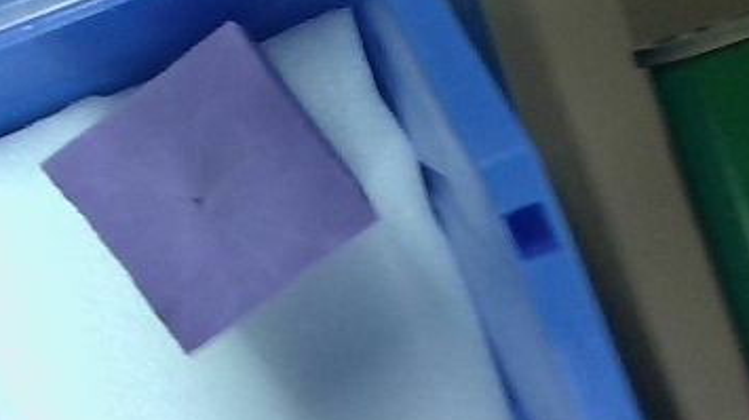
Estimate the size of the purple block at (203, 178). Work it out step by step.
True size ~ 5.9 cm
Opposite edges: (138, 92), (284, 285)
Size in the image = sqrt((284 - 138)**2 + (285 - 92)**2) = 242 px
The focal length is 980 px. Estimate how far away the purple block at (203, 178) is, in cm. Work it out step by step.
Depth = focal length * true size / size in the image = 980 * 5.9 / 242 = 23.9 cm
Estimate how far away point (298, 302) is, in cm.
30.0
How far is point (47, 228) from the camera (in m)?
0.30
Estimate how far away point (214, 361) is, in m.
0.30
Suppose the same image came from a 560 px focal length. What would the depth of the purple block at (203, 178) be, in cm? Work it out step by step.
Depth = focal length * true size / size in the image = 560 * 5.9 / 242 = 13.7 cm
